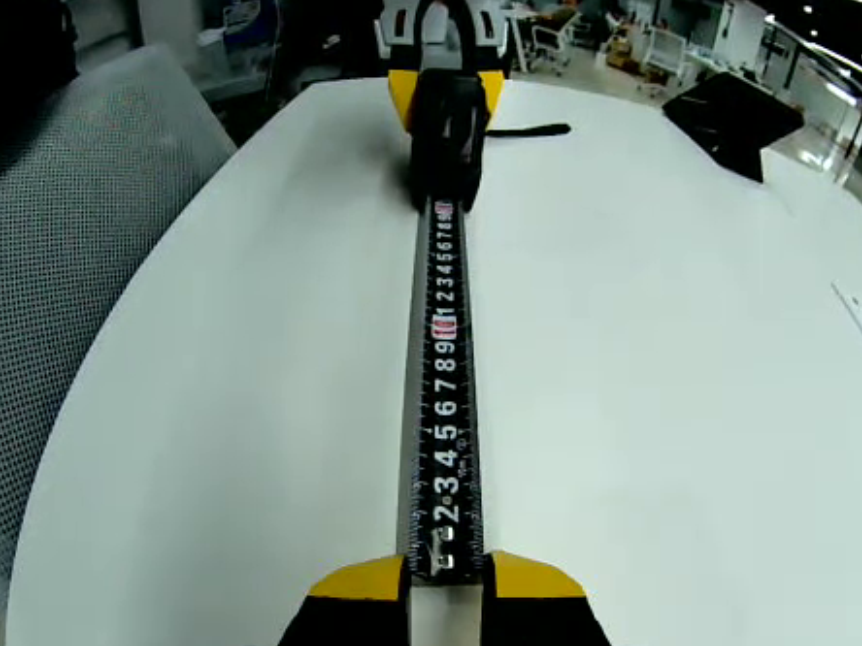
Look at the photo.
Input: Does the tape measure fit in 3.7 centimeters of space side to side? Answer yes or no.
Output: Yes
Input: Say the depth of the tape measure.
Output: 13 centimeters
